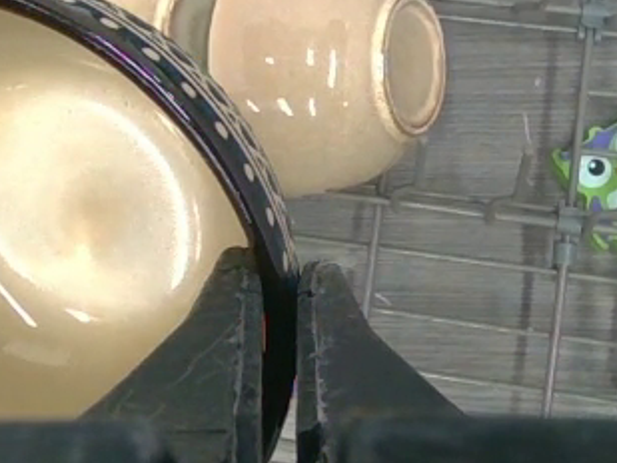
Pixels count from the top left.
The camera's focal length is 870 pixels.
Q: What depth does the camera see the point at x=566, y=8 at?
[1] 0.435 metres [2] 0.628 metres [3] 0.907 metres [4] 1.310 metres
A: 1
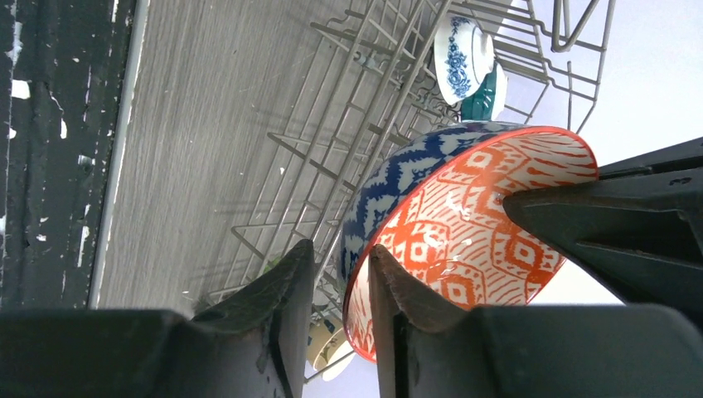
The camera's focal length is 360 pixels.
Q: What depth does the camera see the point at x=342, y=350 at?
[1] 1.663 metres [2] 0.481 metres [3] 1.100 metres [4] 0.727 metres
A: 4
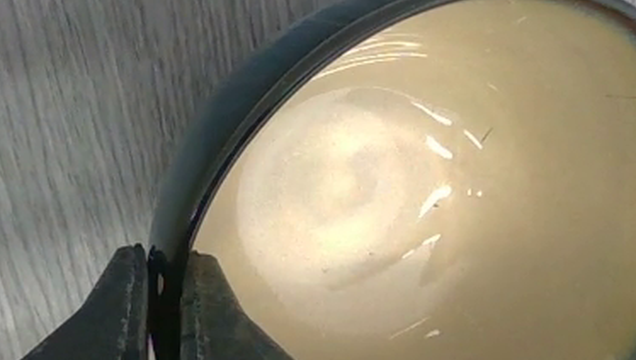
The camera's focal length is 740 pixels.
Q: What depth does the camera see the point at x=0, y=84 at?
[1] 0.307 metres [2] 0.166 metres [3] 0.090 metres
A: 2
